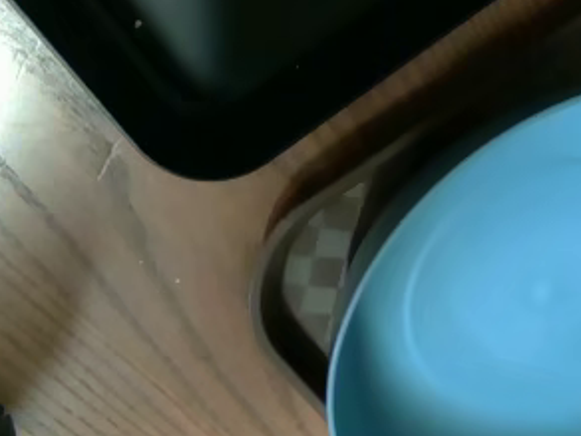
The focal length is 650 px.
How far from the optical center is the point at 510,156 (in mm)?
233

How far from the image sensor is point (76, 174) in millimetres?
217

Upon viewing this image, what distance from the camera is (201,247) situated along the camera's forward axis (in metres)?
0.237

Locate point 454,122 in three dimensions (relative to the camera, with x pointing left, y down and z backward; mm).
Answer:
(-59, -34, -228)

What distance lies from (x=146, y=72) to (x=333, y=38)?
0.061m

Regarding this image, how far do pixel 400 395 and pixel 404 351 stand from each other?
1.9cm

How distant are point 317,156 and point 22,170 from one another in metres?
0.098

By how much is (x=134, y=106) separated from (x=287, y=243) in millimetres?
79

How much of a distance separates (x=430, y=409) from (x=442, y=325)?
0.040 meters

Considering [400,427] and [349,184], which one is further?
[400,427]

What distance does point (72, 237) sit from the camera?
0.226 metres

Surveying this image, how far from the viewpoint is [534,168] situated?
0.239m

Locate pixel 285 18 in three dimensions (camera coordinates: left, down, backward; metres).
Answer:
(0.001, -0.063, -0.204)

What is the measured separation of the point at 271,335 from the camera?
252mm

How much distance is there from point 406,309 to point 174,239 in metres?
0.095

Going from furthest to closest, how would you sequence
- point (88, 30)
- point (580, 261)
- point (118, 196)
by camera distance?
1. point (580, 261)
2. point (118, 196)
3. point (88, 30)

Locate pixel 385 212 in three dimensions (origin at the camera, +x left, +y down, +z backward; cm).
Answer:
(-3.3, -0.2, -22.4)

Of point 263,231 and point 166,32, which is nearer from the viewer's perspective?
point 166,32

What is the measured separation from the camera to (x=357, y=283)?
0.199 m

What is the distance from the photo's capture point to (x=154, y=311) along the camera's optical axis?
0.802 feet

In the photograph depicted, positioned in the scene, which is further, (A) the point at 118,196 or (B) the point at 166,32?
(A) the point at 118,196

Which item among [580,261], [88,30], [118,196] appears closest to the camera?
[88,30]

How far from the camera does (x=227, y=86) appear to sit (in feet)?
0.688
